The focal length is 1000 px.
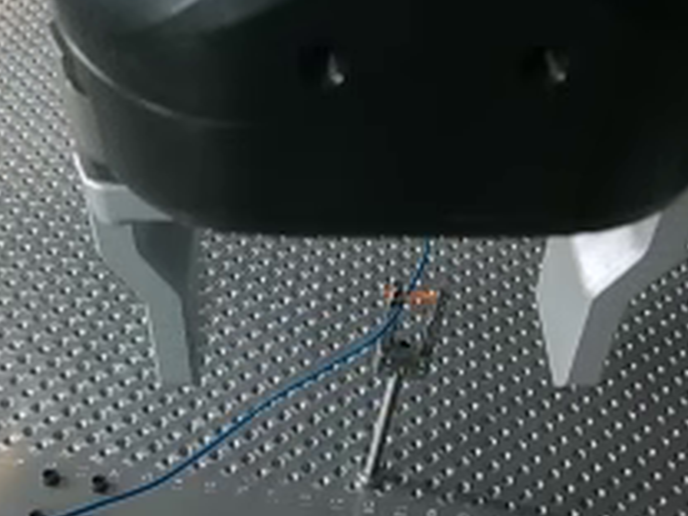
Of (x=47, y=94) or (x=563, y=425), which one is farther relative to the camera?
(x=47, y=94)

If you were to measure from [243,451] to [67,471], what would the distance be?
11.0 cm

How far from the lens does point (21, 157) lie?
32.95 inches

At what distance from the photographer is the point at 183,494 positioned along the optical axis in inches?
23.97

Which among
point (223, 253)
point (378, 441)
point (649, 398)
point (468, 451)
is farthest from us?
point (223, 253)

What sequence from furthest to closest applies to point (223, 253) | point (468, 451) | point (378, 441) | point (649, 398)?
1. point (223, 253)
2. point (649, 398)
3. point (468, 451)
4. point (378, 441)

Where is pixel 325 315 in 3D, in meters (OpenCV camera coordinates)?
(-0.013, 0.043, 0.743)

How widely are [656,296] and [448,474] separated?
266 millimetres

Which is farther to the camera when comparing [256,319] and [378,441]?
[256,319]

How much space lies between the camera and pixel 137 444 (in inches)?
24.91

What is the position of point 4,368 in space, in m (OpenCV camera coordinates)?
(-0.228, 0.074, 0.665)

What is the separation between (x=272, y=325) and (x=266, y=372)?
47mm

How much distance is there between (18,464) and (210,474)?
11.8 cm

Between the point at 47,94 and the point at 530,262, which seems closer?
the point at 530,262

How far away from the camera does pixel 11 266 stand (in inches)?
29.07

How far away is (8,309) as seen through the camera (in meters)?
0.705

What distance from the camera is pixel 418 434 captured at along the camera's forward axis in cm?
67.0

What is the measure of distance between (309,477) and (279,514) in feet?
0.111

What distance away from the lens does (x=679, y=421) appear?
2.337 ft

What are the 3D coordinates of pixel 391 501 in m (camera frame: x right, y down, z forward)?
(0.030, 0.153, 0.626)

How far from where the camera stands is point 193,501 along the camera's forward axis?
0.606 metres

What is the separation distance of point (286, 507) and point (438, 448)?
11.4cm

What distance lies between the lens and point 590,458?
2.215 ft
